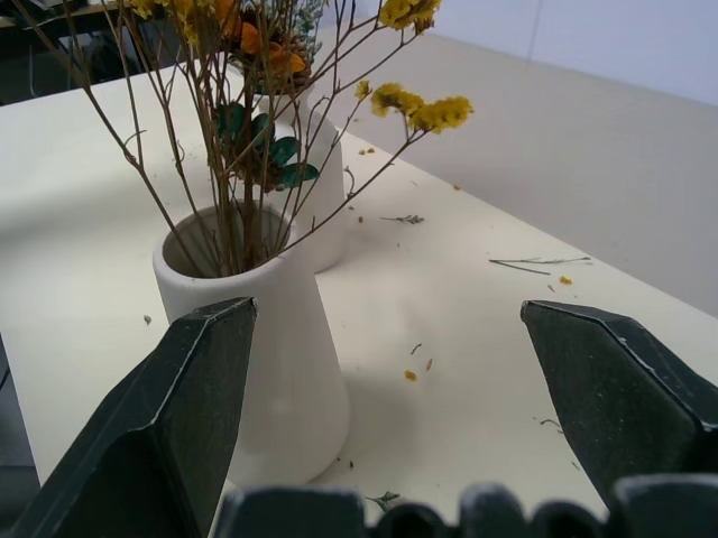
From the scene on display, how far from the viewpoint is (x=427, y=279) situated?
0.351 m

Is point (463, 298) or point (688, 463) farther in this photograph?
point (463, 298)

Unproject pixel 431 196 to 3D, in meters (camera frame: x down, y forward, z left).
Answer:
(-0.071, 0.439, -0.078)

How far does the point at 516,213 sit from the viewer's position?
0.418 meters

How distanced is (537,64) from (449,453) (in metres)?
0.738

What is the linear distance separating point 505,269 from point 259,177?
23.9 cm

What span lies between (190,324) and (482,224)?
362mm

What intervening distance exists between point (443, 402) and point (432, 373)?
0.85 inches

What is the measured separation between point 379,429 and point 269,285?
0.433ft

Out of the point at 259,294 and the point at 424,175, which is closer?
the point at 259,294

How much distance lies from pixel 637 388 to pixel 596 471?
2.1cm

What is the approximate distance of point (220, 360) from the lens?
79 mm

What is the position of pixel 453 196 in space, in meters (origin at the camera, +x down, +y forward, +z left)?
(-0.071, 0.441, -0.100)

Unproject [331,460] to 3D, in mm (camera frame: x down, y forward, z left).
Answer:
(103, 235, 11)

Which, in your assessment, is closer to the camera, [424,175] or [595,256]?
[595,256]

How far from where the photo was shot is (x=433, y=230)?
15.71 inches

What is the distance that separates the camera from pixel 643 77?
61.7 cm

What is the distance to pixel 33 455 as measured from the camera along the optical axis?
24.6cm

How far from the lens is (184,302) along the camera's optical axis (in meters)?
0.160

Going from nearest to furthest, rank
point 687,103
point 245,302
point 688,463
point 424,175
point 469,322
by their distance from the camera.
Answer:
point 688,463 → point 245,302 → point 469,322 → point 424,175 → point 687,103

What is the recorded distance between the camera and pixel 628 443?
0.225ft

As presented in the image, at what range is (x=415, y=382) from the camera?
280mm

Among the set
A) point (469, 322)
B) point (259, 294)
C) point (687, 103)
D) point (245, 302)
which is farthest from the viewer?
point (687, 103)
